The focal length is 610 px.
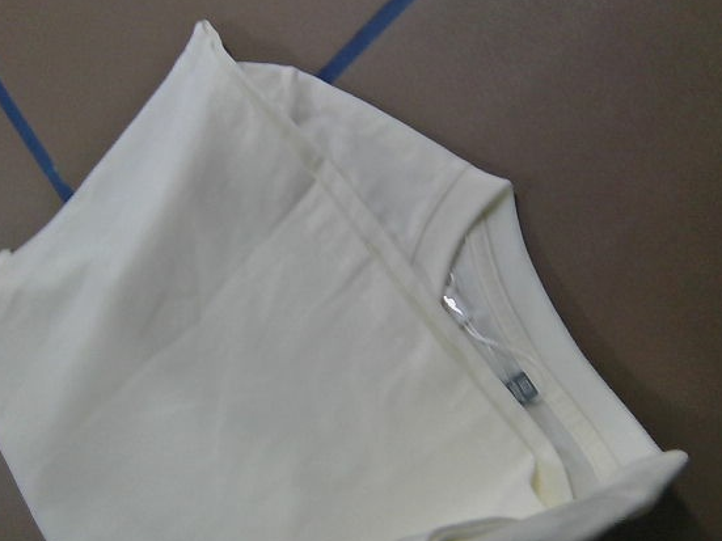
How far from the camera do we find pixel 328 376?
0.323m

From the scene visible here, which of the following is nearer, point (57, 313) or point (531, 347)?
point (531, 347)

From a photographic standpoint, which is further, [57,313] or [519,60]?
[57,313]

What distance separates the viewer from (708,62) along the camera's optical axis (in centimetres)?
26.7

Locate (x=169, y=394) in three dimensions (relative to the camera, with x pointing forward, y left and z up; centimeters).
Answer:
(35.9, 11.3, -7.4)

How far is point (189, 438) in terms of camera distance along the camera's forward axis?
0.354 metres

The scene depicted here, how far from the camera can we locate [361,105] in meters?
0.317

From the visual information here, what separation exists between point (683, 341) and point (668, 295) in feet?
0.069

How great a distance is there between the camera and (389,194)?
31.0 cm

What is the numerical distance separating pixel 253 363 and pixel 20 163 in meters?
0.221

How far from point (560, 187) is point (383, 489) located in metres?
0.175

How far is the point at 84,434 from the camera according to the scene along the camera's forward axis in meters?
0.381

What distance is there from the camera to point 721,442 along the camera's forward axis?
0.854 feet

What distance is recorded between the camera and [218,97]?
345 mm

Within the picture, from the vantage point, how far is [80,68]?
1.290 feet

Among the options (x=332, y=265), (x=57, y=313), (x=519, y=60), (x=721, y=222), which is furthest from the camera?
(x=57, y=313)

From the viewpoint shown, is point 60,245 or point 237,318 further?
point 60,245

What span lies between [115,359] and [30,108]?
0.181 metres

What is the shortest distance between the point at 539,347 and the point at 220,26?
0.254 m

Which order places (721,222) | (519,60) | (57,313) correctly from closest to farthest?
(721,222) < (519,60) < (57,313)

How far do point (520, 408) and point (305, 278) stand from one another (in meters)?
0.129

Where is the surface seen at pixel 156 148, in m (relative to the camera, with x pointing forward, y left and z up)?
(0.366, 0.123, 0.073)

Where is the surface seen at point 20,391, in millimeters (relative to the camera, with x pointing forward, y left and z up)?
(401, 226, -80)
